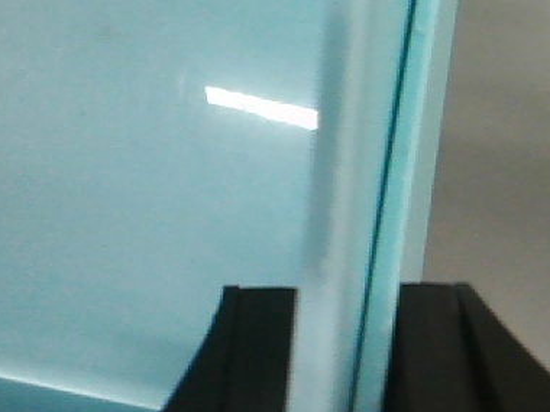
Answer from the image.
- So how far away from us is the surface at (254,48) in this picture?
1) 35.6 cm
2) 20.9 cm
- 2)
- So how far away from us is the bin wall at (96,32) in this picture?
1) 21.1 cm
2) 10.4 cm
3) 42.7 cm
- 1)
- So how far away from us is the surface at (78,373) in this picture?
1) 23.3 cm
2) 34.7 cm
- 1)
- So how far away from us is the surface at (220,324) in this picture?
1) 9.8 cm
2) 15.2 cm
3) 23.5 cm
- 1)
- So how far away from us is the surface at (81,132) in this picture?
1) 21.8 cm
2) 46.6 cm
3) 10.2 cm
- 1)
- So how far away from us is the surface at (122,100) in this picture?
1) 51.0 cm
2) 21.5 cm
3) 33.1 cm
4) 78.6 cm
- 2)
